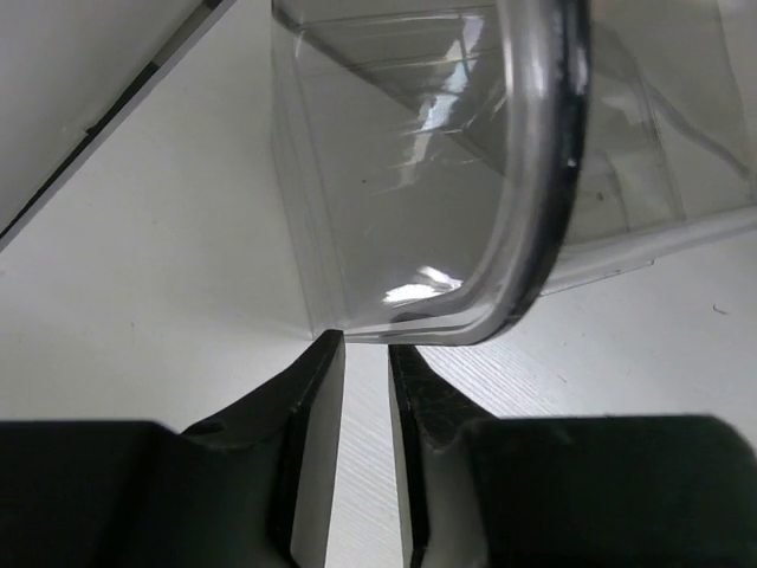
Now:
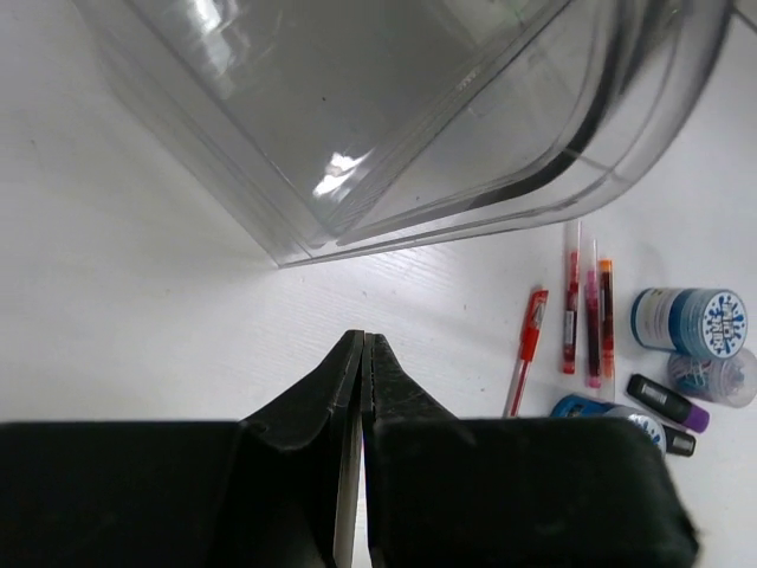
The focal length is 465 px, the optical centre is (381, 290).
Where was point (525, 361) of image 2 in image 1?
out of view
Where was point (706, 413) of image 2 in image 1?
out of view
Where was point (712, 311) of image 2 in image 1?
out of view
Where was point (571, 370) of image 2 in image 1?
out of view
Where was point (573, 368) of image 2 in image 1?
out of view
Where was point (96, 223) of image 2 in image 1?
[159, 402]
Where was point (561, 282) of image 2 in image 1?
hidden
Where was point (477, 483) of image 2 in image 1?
on the gripper
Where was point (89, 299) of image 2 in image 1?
hidden
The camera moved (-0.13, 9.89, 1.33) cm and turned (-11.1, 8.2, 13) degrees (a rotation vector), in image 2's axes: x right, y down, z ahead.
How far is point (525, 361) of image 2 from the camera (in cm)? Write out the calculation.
Same point in image 1: out of view, so can't triangulate
Estimated depth ≈ 41.0 cm
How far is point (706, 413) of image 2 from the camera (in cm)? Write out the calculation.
Same point in image 1: out of view, so can't triangulate
Estimated depth ≈ 47.7 cm
